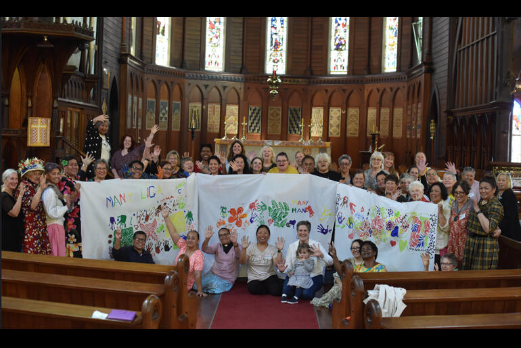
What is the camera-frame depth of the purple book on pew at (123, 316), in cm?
327.1
